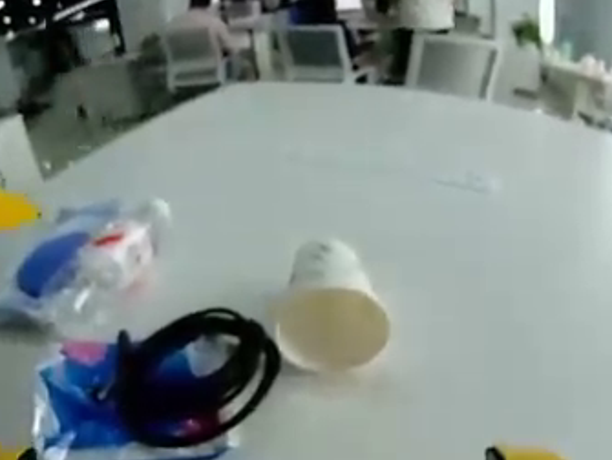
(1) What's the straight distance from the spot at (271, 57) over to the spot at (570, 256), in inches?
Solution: 153in
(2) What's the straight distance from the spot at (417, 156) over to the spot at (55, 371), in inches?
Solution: 21in
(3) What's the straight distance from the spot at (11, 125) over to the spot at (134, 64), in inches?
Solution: 92in
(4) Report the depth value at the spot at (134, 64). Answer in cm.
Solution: 356cm
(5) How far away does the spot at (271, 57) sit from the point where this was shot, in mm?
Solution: 3731mm
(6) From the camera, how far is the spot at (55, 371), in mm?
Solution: 207mm
